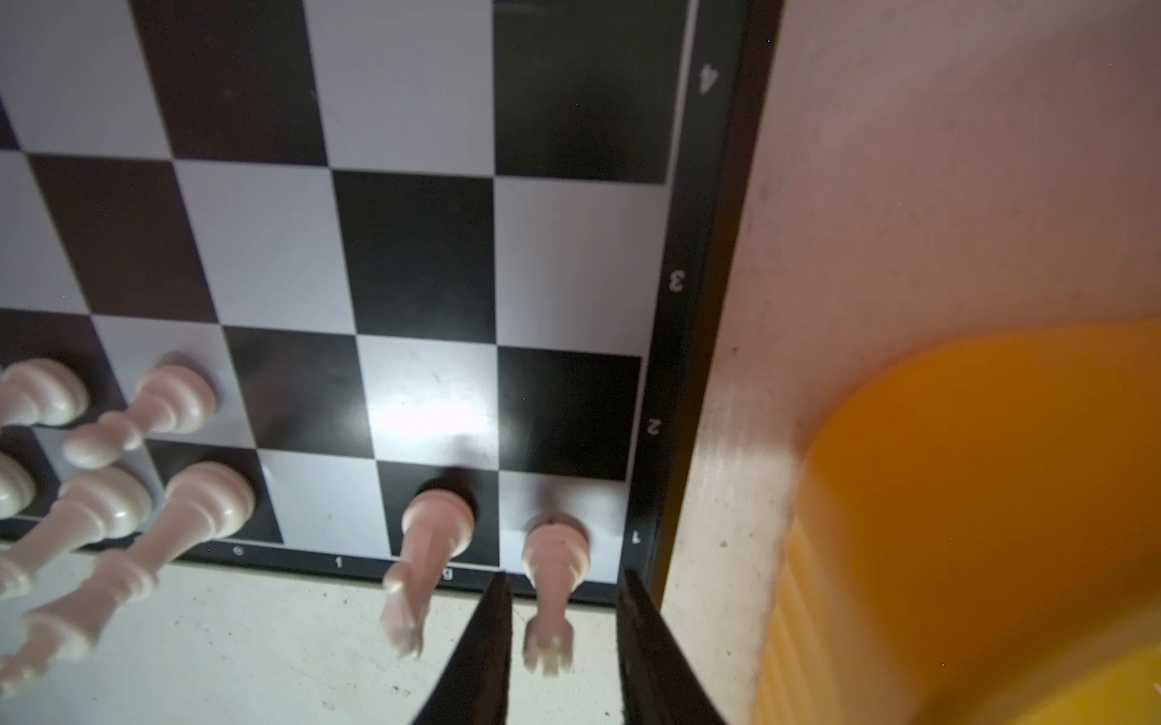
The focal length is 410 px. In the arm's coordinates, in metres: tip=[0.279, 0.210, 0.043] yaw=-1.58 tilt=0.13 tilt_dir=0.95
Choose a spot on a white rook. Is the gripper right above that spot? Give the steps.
White rook: at (557, 553)
Spot straight below the gripper: (555, 592)
Error right in the image ≈ -0.001 m
Error up in the image ≈ 0.003 m
Image right, in the arm's axes = (cos(yaw), sin(yaw)) = (cos(-1.58), sin(-1.58)) = (-0.009, -1.000)
Image up, in the arm's axes = (-sin(yaw), cos(yaw)) = (1.000, -0.009)
Move = error right · image right + error up · image up = -0.001 · (-0.009, -1.000) + 0.003 · (1.000, -0.009) = (0.003, 0.001) m
Target = tip + move = (0.279, 0.210) + (0.003, 0.001) = (0.282, 0.211) m
Length of the move = √(0.003² + 0.001²) = 0.003 m
Lined up (within 0.02 m)? 0.003 < 0.02, so yes
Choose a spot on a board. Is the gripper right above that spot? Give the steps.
Board: at (414, 251)
Spot straight below the gripper: (555, 592)
Error right in the image ≈ -0.031 m
Error up in the image ≈ 0.070 m
Image right, in the arm's axes = (cos(yaw), sin(yaw)) = (cos(-1.58), sin(-1.58)) = (-0.009, -1.000)
Image up, in the arm's axes = (-sin(yaw), cos(yaw)) = (1.000, -0.009)
Move = error right · image right + error up · image up = -0.031 · (-0.009, -1.000) + 0.070 · (1.000, -0.009) = (0.070, 0.030) m
Target = tip + move = (0.279, 0.210) + (0.070, 0.030) = (0.349, 0.240) m
Length of the move = √(0.070² + 0.030²) = 0.076 m
Lined up (within 0.02 m)? 0.076 ≥ 0.02, so no
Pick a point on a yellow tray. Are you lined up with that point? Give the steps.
Yellow tray: at (974, 471)
Spot straight below the gripper: (555, 592)
Error right in the image ≈ 0.067 m
Error up in the image ≈ 0.044 m
Image right, in the arm's axes = (cos(yaw), sin(yaw)) = (cos(-1.58), sin(-1.58)) = (-0.009, -1.000)
Image up, in the arm's axes = (-sin(yaw), cos(yaw)) = (1.000, -0.009)
Move = error right · image right + error up · image up = 0.067 · (-0.009, -1.000) + 0.044 · (1.000, -0.009) = (0.043, -0.067) m
Target = tip + move = (0.279, 0.210) + (0.043, -0.067) = (0.322, 0.143) m
Length of the move = √(0.043² + (-0.067)²) = 0.080 m
Lined up (within 0.02 m)? 0.080 ≥ 0.02, so no
